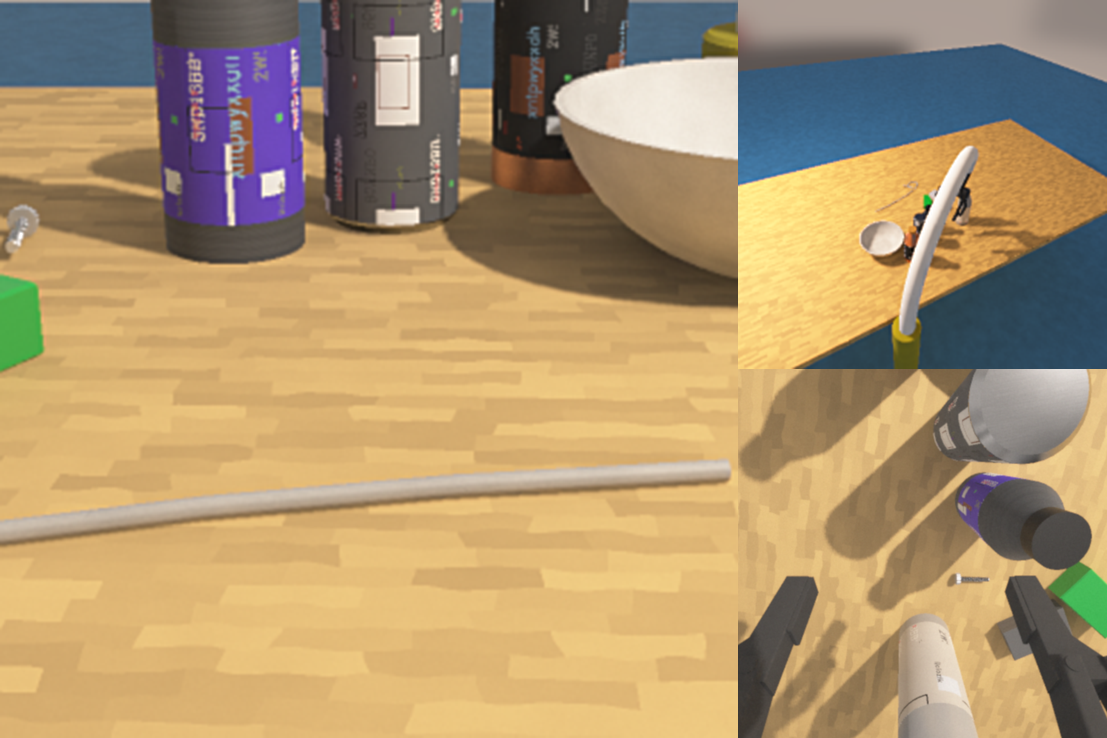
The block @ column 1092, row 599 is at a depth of 0.272 m.
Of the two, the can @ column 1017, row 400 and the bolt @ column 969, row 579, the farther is the bolt.
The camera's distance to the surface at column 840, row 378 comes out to 0.204 m.
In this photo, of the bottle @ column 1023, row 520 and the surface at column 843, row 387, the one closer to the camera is the bottle @ column 1023, row 520.
